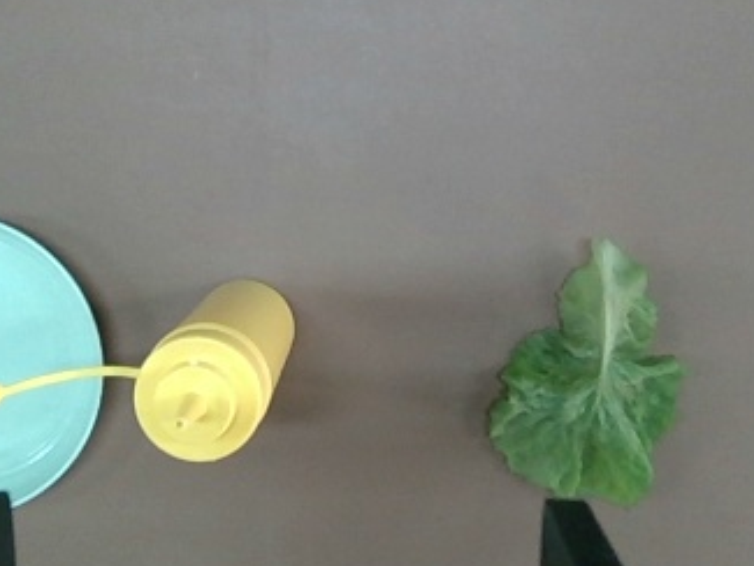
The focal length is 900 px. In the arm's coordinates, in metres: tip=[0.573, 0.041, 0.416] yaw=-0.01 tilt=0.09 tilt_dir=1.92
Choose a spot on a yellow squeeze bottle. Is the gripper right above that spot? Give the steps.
Yellow squeeze bottle: at (209, 372)
Spot straight below the gripper: (343, 262)
Offset right in the image ≈ -0.058 m
Offset up in the image ≈ -0.031 m
Image right, in the arm's axes = (cos(yaw), sin(yaw)) = (cos(-0.01), sin(-0.01)) = (1.000, -0.010)
Image up, in the arm's axes = (-sin(yaw), cos(yaw)) = (0.010, 1.000)
Move = offset right · image right + offset up · image up = -0.058 · (1.000, -0.010) + (-0.031) · (0.010, 1.000) = (-0.058, -0.030) m
Target = tip + move = (0.573, 0.041) + (-0.058, -0.030) = (0.515, 0.011) m
Length of the move = √((-0.058)² + (-0.030)²) = 0.065 m
Lined up (within 0.02 m)? 0.065 ≥ 0.02, so no
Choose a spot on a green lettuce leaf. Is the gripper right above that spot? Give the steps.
Green lettuce leaf: at (592, 390)
Spot straight below the gripper: (343, 262)
Offset right in the image ≈ 0.156 m
Offset up in the image ≈ -0.081 m
Image right, in the arm's axes = (cos(yaw), sin(yaw)) = (cos(-0.01), sin(-0.01)) = (1.000, -0.010)
Image up, in the arm's axes = (-sin(yaw), cos(yaw)) = (0.010, 1.000)
Move = offset right · image right + offset up · image up = 0.156 · (1.000, -0.010) + (-0.081) · (0.010, 1.000) = (0.155, -0.083) m
Target = tip + move = (0.573, 0.041) + (0.155, -0.083) = (0.728, -0.042) m
Length of the move = √(0.155² + (-0.083)²) = 0.176 m
Lined up (within 0.02 m)? 0.176 ≥ 0.02, so no
